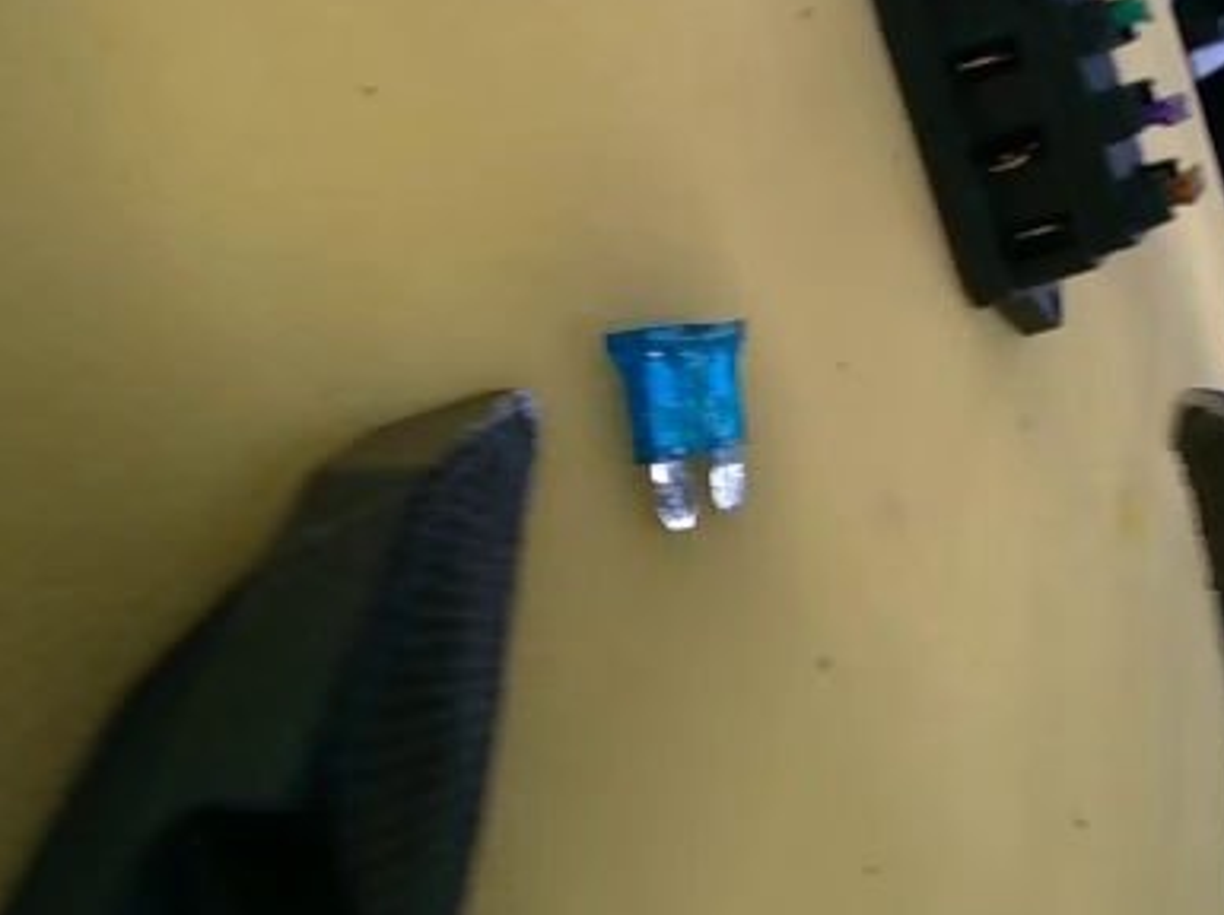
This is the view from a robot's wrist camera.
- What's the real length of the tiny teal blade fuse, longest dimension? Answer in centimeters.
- 2.0 centimeters.
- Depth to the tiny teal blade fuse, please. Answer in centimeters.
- 11.7 centimeters.
